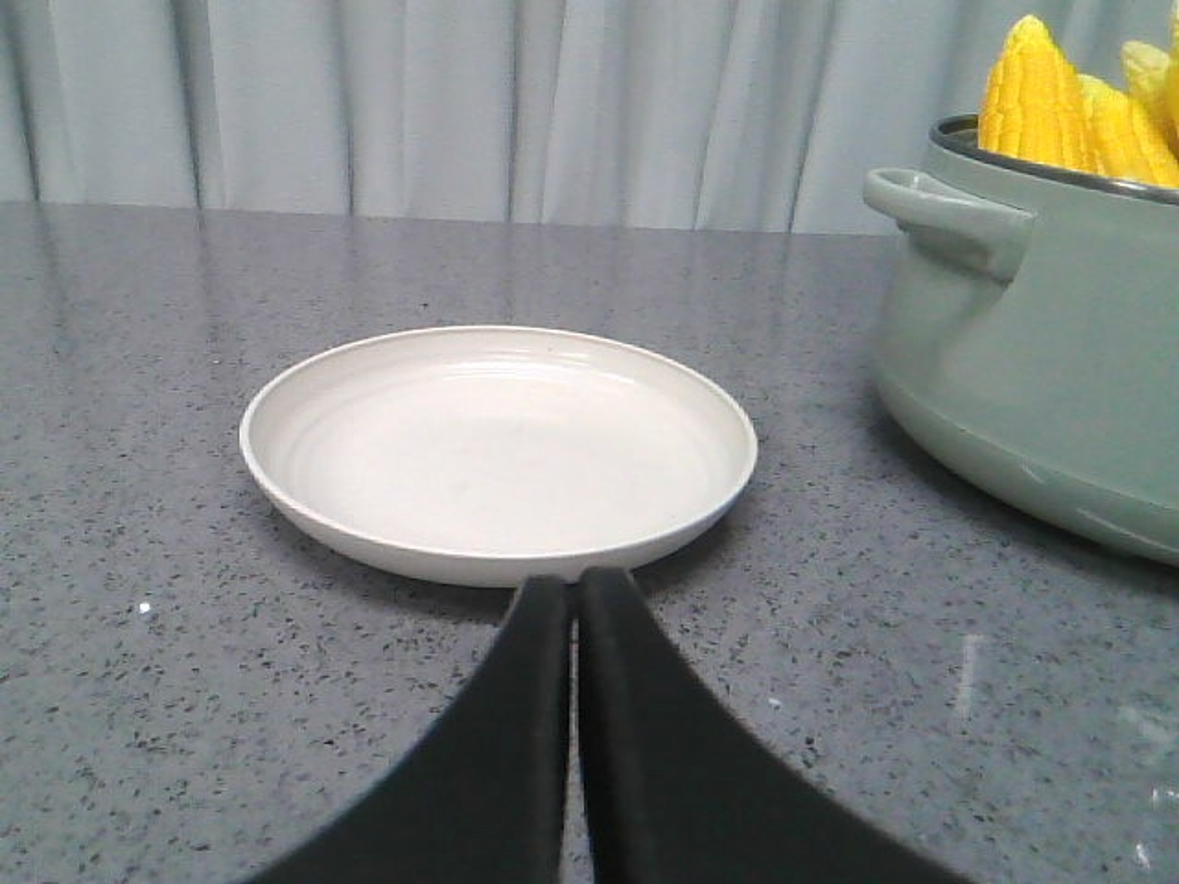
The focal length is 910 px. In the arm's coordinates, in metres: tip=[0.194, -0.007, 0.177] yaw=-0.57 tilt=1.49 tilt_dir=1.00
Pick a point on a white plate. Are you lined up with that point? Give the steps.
White plate: pixel (500, 444)
Going straight down, the gripper lands: below the picture
Gap right in the picture ≈ -0.019 m
Gap up in the picture ≈ 0.241 m
Picture right, in the arm's axes = (cos(yaw), sin(yaw)) = (cos(-0.57), sin(-0.57)) = (0.842, -0.540)
Picture up, in the arm's axes = (-sin(yaw), cos(yaw)) = (0.540, 0.842)
Move = gap right × picture right + gap up × picture up = -0.019 × (0.842, -0.540) + 0.241 × (0.540, 0.842) = (0.114, 0.213) m
New position = tip + move = (0.194, -0.007) + (0.114, 0.213) = (0.308, 0.206) m
Distance to move = √(0.114² + 0.213²) = 0.242 m
Lined up (within 0.02 m)? 0.242 ≥ 0.02, so no
